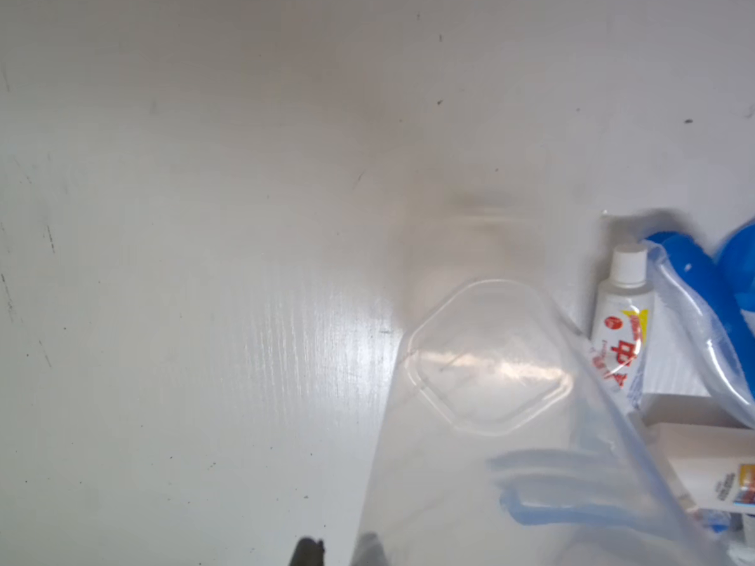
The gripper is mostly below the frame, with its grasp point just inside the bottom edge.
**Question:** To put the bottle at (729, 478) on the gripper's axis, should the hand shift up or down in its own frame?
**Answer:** Down.

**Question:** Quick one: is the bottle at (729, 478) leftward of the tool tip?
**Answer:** No

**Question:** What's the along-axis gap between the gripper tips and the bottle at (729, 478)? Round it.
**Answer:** Approx. 7 centimeters.

